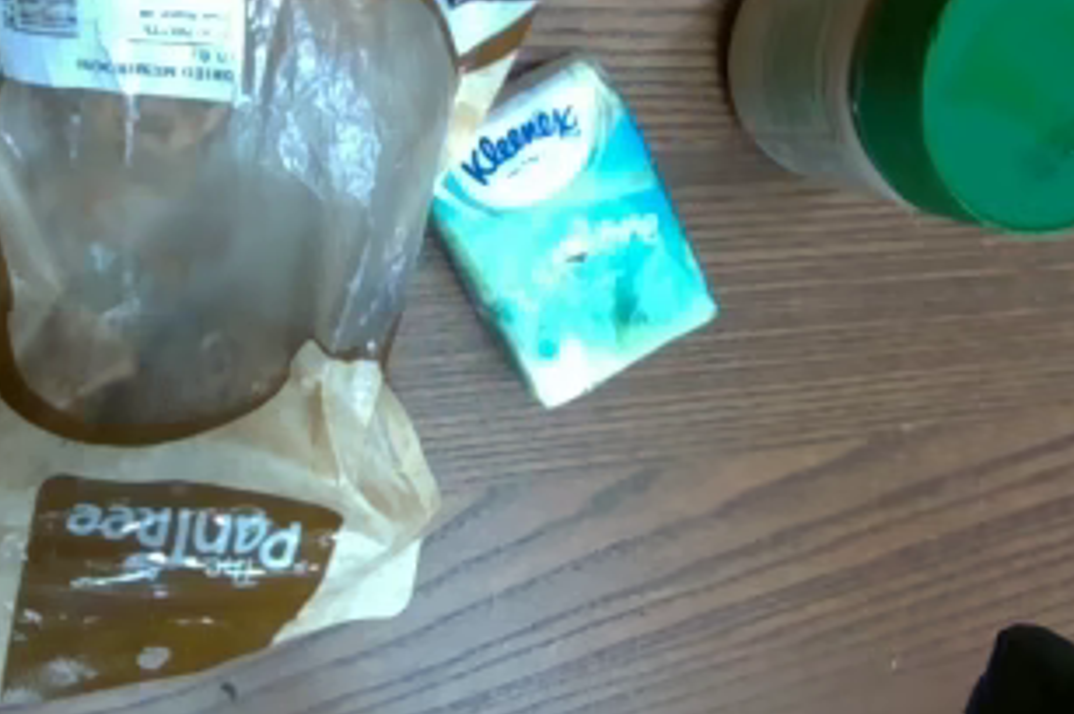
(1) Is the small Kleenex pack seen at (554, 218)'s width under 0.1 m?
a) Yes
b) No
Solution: a)
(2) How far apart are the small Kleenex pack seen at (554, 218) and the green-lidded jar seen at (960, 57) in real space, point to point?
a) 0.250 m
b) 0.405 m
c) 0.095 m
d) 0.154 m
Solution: c)
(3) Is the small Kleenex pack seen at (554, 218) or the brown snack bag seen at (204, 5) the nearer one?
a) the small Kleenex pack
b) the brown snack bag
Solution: b)
